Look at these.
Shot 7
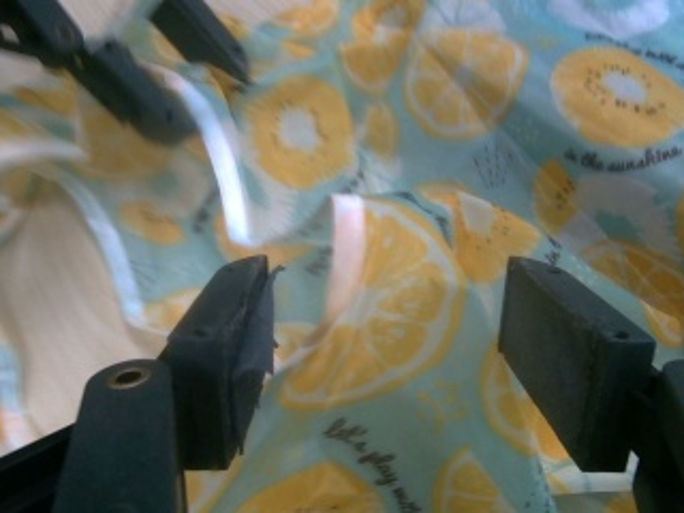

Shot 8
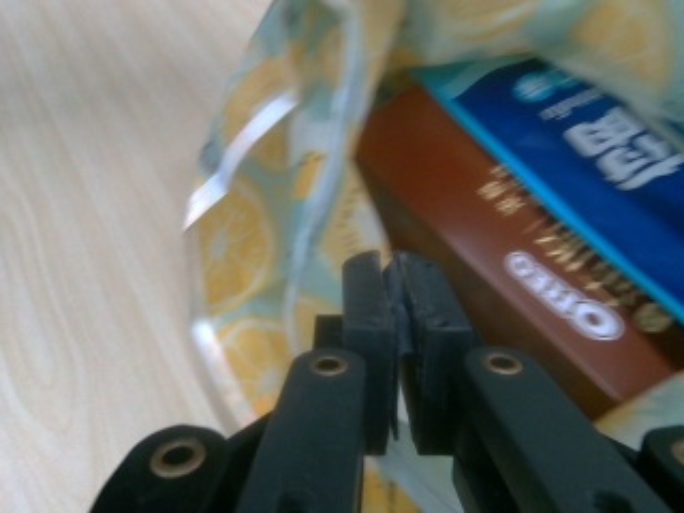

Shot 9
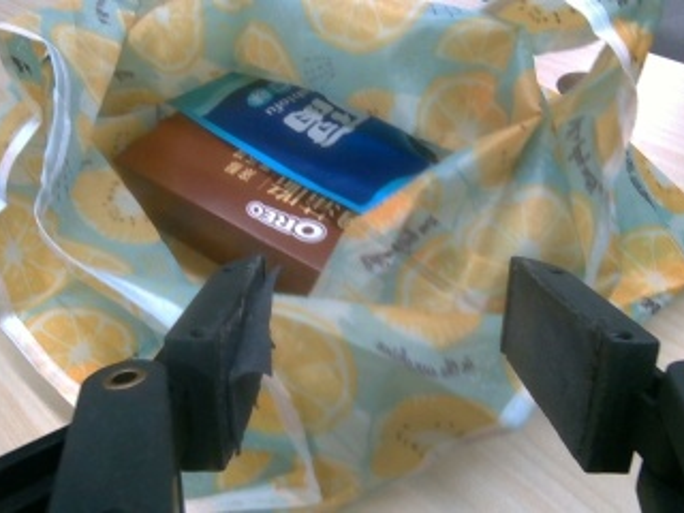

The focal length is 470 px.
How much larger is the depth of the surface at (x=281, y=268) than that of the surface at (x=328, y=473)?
Around 5.1 centimetres
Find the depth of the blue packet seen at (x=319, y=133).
Around 24.3 centimetres
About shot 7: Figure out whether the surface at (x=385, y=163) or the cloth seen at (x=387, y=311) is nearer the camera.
The cloth seen at (x=387, y=311)
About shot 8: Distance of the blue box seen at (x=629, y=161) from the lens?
Around 17.4 centimetres
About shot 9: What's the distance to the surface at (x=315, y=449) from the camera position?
Around 15.2 centimetres
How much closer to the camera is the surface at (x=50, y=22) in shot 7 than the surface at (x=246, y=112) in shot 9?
10.8 centimetres
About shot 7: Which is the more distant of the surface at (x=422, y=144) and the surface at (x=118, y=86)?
The surface at (x=422, y=144)
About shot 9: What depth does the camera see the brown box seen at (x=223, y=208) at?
Around 22.0 centimetres
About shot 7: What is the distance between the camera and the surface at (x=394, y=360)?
Around 12.1 centimetres
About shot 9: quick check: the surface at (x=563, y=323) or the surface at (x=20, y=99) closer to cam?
The surface at (x=563, y=323)
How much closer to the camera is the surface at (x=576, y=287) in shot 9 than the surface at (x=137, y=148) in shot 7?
12.2 centimetres
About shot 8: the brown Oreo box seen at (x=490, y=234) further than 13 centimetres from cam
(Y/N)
Y
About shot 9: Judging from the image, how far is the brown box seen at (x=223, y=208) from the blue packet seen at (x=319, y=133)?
Around 6.5 centimetres
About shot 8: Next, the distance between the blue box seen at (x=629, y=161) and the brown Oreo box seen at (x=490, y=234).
Around 6.2 centimetres
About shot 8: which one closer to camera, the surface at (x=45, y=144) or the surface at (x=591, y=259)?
The surface at (x=591, y=259)
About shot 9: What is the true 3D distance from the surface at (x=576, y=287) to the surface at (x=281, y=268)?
Around 14.2 centimetres
